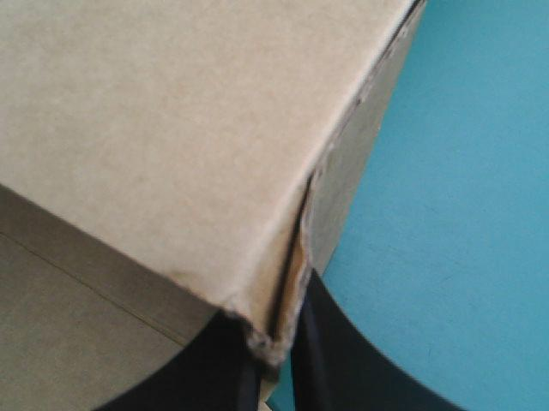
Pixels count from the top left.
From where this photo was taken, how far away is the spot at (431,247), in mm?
268
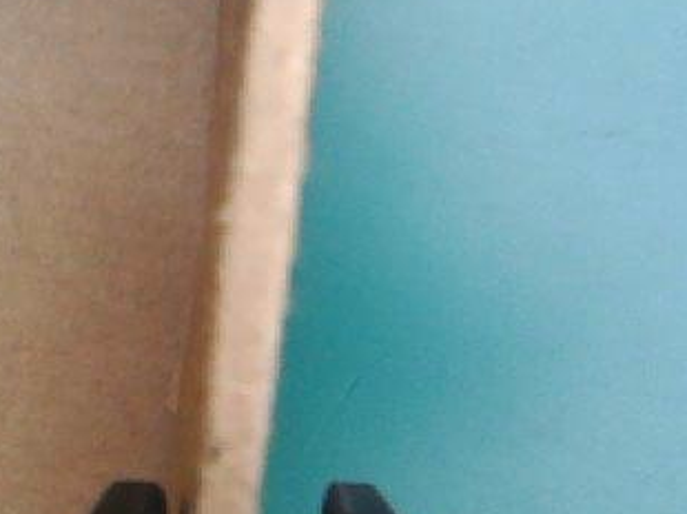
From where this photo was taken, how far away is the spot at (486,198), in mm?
191
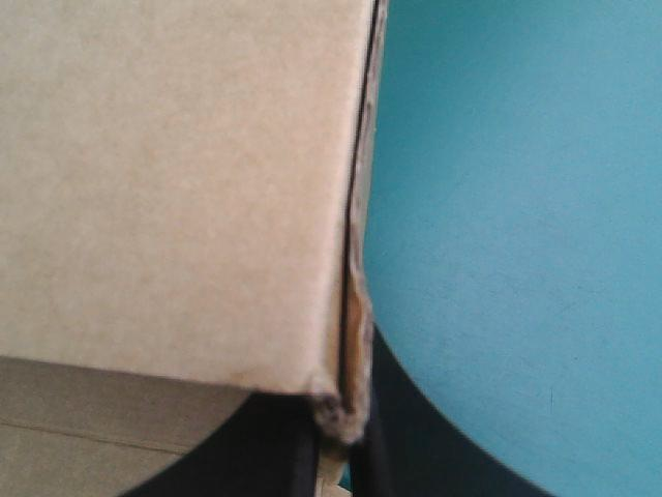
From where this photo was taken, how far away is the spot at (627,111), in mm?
280
